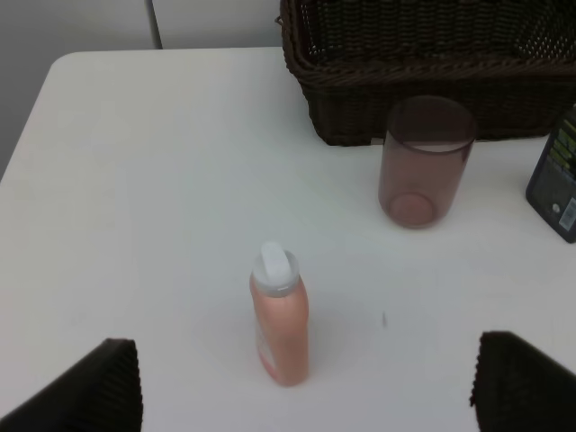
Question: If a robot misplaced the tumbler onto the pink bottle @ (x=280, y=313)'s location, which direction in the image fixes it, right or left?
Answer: right

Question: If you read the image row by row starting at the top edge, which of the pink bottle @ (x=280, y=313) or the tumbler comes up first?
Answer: the tumbler

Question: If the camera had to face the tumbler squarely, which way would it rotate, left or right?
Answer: right

